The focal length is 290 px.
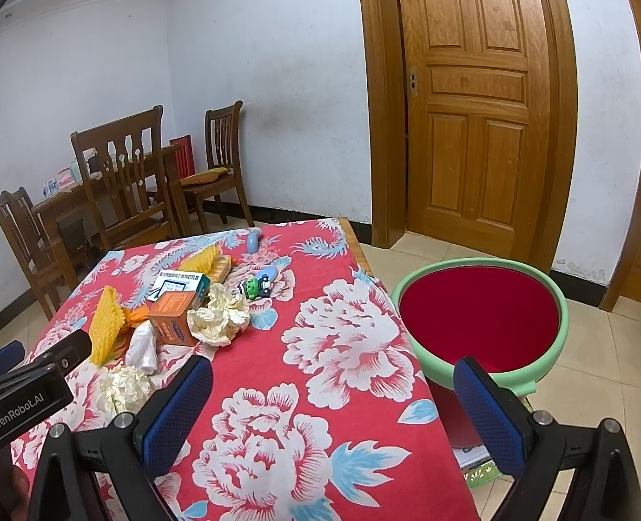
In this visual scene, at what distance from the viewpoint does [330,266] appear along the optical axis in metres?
0.402

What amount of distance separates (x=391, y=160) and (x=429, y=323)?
1.149 metres

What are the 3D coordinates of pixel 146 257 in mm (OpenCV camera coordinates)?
(-356, -11, 505)

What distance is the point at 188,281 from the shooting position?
1.103 ft

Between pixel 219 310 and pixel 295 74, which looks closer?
pixel 219 310

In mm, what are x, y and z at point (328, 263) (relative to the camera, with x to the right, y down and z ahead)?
(11, 4, 411)

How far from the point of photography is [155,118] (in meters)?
0.936

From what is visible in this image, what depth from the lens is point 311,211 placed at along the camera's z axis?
1.818m

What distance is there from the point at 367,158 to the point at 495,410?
1.485 metres

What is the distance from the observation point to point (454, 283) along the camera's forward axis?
0.434 m

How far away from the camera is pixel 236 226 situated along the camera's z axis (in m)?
2.133

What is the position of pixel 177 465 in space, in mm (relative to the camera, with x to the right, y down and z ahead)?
(-115, 157, 160)

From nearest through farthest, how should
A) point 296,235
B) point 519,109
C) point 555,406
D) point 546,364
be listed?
point 546,364 < point 296,235 < point 555,406 < point 519,109

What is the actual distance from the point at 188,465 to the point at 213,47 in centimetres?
246.9

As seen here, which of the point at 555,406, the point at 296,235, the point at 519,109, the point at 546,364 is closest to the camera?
the point at 546,364

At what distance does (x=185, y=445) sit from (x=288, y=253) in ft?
1.055

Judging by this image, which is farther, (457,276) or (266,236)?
(266,236)

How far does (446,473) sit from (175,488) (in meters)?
0.200

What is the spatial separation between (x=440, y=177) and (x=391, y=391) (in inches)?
59.08

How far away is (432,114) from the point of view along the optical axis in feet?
4.341

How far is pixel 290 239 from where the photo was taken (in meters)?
0.498

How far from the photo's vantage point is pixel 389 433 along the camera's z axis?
181mm
